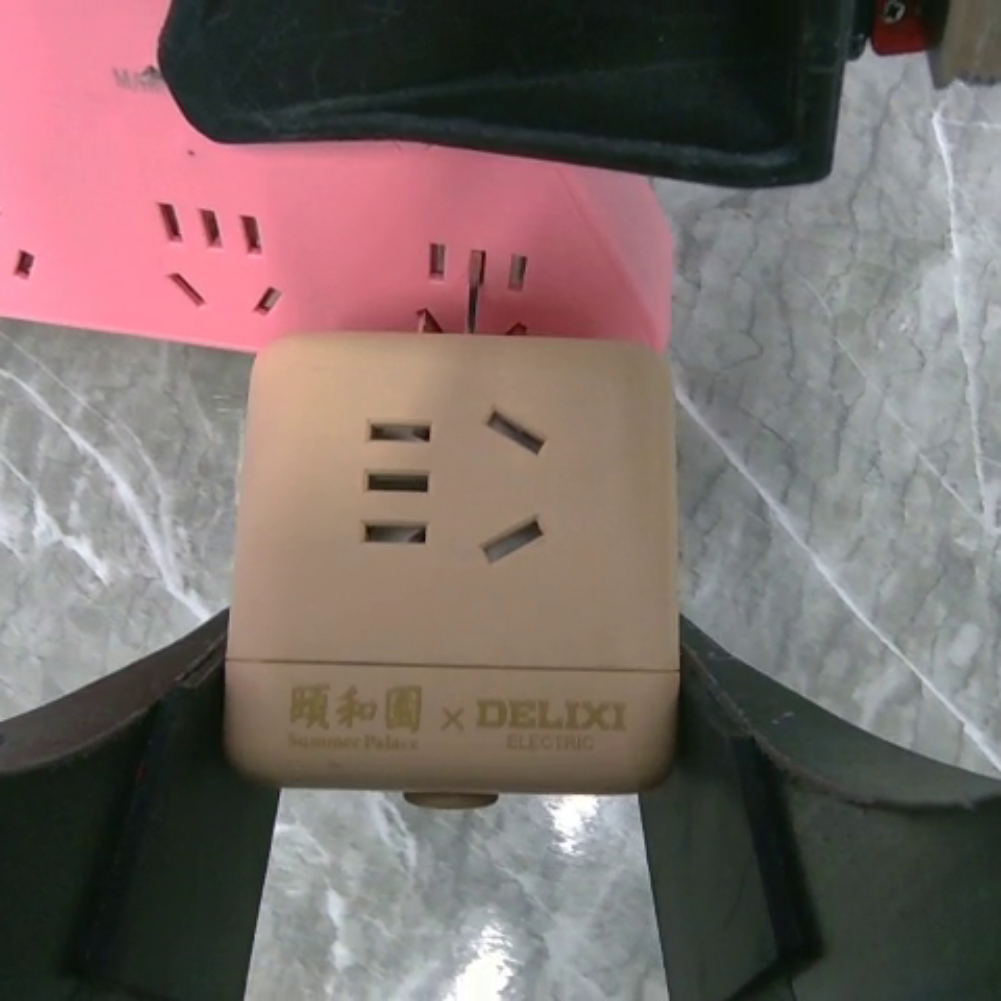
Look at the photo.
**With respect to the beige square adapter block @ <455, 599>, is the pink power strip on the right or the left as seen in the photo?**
left

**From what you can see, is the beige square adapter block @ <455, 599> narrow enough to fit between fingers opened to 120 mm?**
yes

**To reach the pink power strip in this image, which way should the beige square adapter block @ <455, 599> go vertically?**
up

